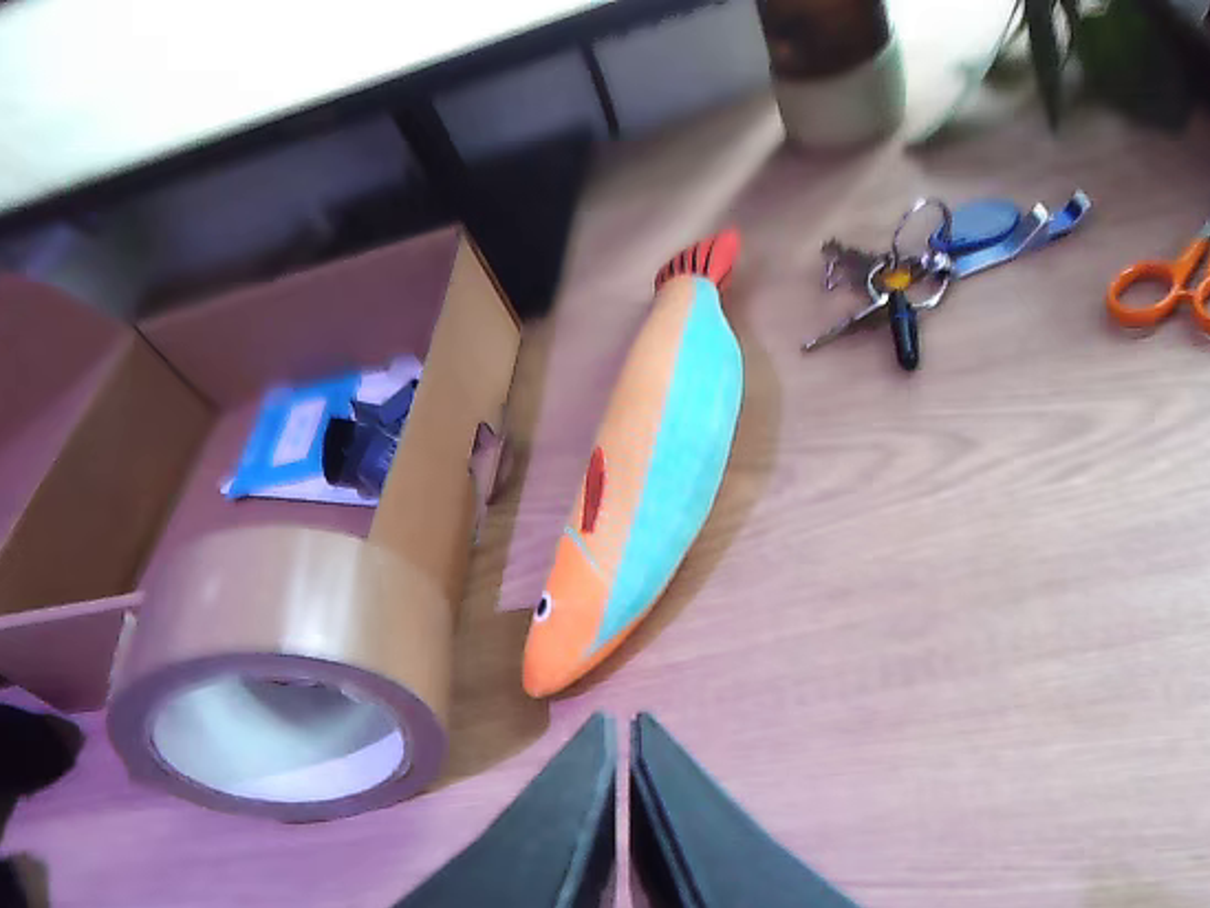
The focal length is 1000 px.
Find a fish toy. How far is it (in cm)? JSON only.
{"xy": [635, 472], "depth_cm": 35.3}
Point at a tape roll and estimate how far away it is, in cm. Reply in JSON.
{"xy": [285, 673], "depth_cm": 30.3}
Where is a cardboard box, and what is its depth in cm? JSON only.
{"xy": [448, 422], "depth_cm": 42.8}
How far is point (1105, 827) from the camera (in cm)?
27.4
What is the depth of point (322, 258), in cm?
66.1
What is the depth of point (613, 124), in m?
0.640
